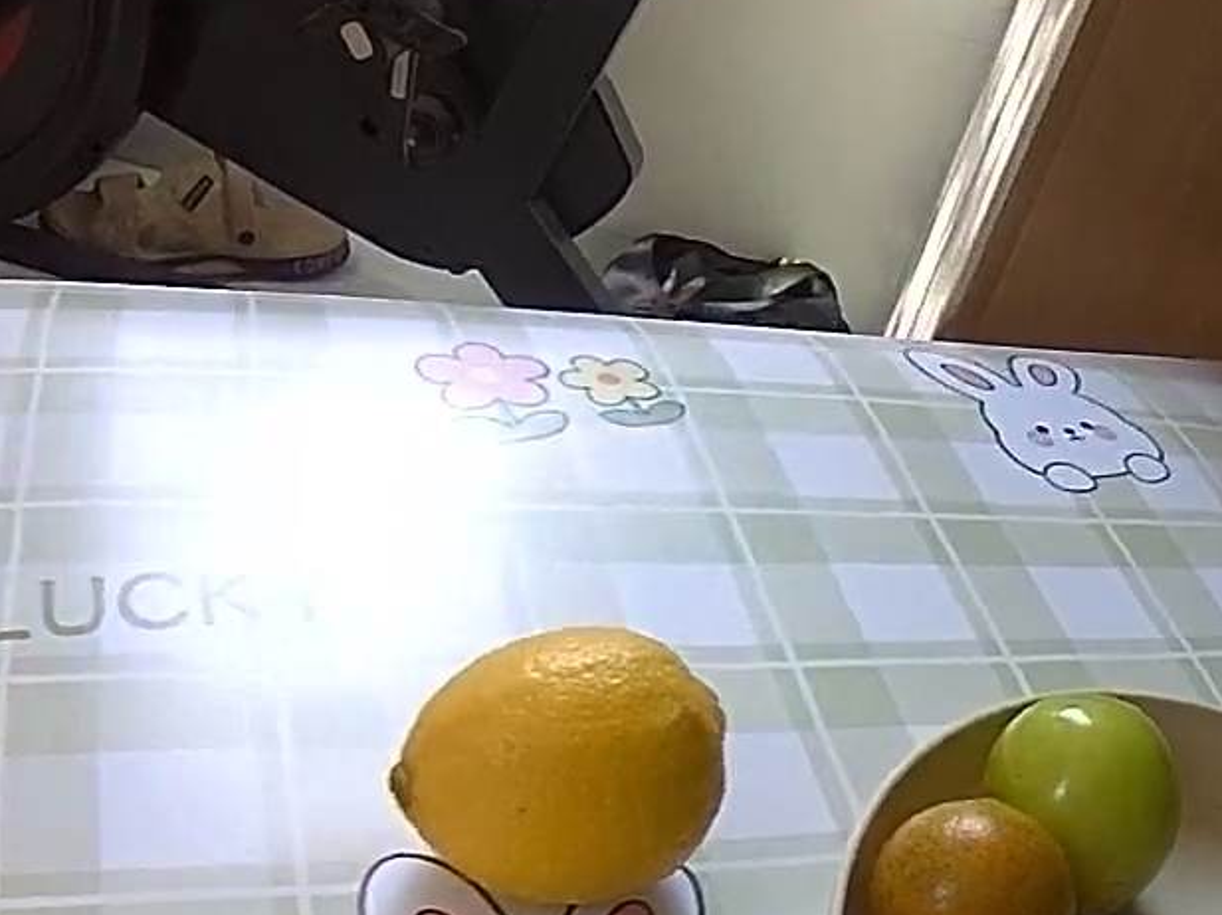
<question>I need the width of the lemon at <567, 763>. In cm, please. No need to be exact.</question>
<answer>Roughly 6 cm</answer>
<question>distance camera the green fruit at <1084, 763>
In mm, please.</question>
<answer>Roughly 315 mm</answer>
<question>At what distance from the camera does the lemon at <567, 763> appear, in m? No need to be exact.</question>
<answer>Roughly 0.27 m</answer>
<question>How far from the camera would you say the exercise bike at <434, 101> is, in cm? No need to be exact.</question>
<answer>Roughly 97 cm</answer>
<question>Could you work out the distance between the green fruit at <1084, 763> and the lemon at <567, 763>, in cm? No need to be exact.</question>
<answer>Roughly 11 cm</answer>
